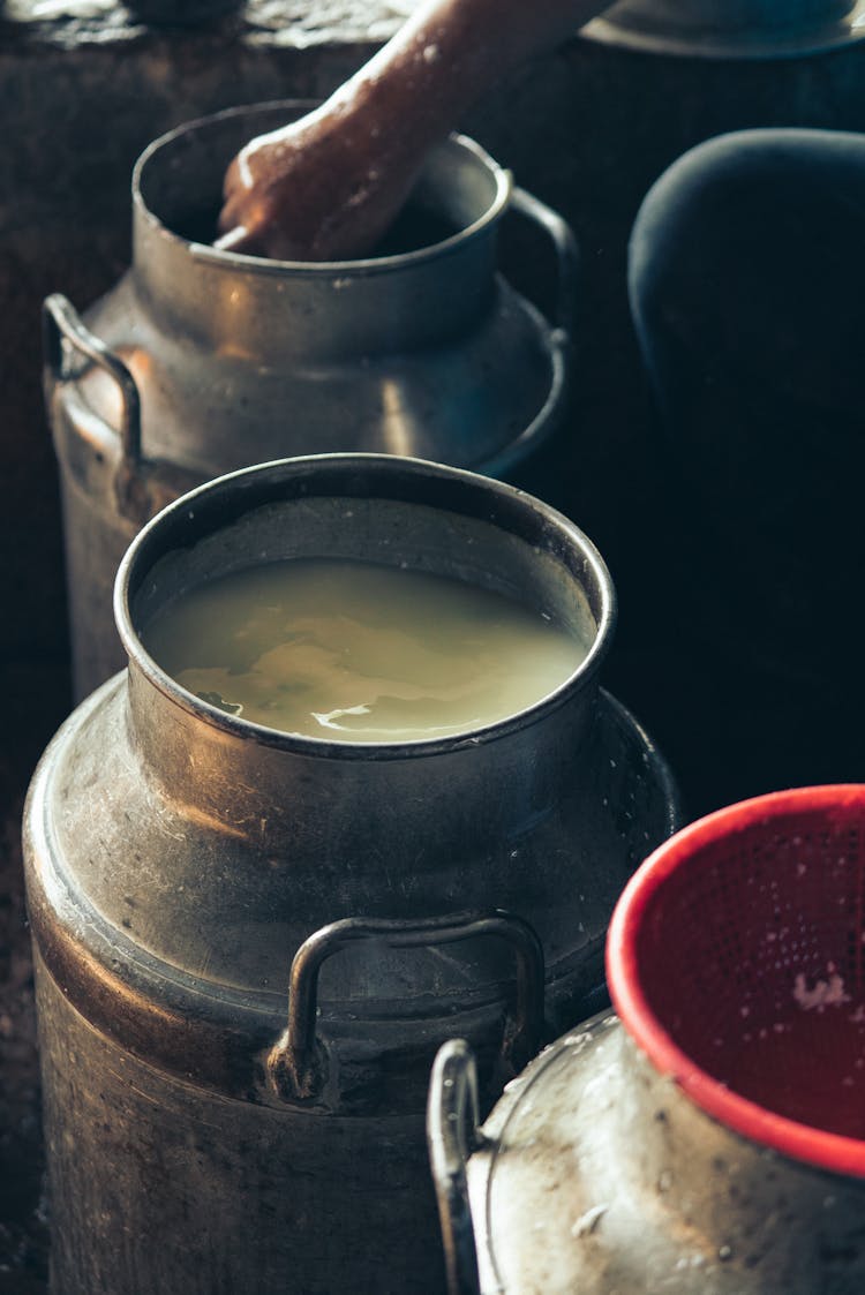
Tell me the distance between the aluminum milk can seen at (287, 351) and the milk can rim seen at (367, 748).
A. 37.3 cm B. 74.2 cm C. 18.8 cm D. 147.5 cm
A. 37.3 cm
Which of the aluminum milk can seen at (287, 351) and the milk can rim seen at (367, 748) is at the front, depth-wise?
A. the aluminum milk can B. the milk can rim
B. the milk can rim
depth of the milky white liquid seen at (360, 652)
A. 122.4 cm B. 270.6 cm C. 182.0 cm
A. 122.4 cm
